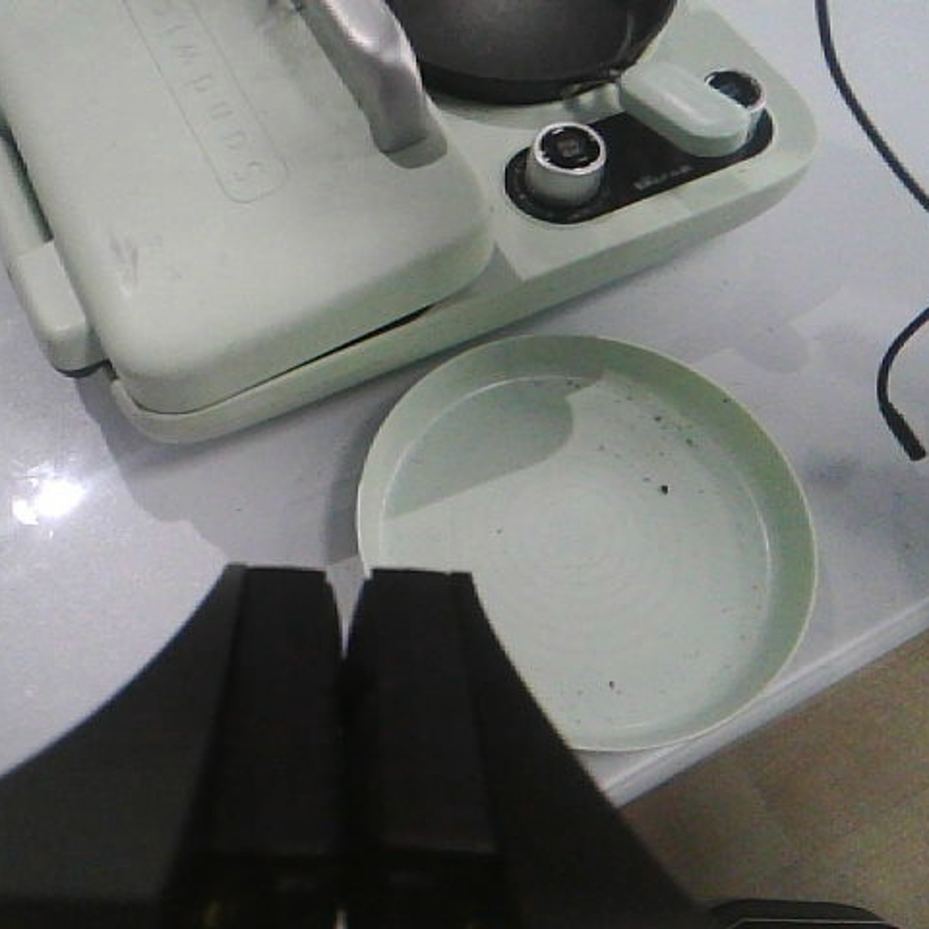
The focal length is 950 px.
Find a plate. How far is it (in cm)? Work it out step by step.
Location: (616, 504)
Opposite edges: (427, 375), (773, 676)
Size in pixels = sqrt((773 - 427)^2 + (676 - 375)^2) = 459 px
True size: about 18.2 cm
Distance from the camera = focal length * true size / size in pixels = 950 * 18.2 / 459 = 37.7 cm
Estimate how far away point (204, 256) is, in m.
0.366
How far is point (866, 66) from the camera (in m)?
0.552
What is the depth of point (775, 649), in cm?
36.7
